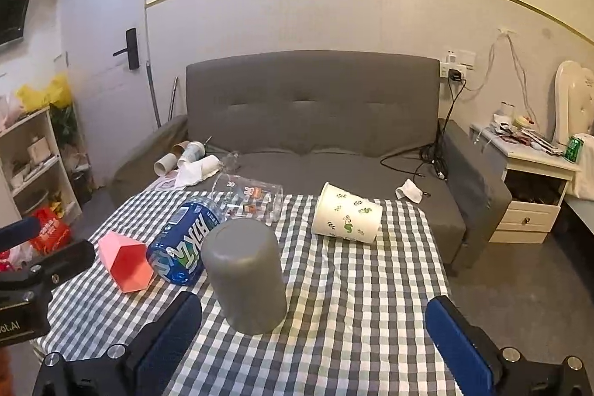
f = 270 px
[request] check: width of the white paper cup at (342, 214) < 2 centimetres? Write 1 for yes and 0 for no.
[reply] 0
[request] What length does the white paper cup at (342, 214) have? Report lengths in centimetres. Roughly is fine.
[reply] 8 centimetres.
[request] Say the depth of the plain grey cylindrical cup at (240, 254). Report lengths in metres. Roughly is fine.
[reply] Somewhere near 0.21 metres.
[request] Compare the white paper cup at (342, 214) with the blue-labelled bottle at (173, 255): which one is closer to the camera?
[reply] The blue-labelled bottle sits closer.
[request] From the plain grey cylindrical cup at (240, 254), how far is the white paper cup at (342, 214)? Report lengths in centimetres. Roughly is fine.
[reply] Around 16 centimetres.
